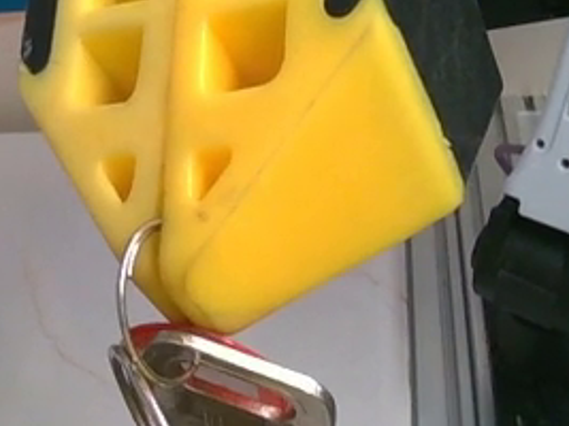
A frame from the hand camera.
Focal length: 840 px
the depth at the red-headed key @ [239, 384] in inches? 4.1 in
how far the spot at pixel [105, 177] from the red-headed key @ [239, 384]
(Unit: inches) 1.2 in
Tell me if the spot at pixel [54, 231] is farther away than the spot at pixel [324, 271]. yes
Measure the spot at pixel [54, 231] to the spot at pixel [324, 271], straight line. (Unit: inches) 27.3 in
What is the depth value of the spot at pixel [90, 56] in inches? 4.2 in
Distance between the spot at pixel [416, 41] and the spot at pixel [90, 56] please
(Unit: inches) 1.6 in
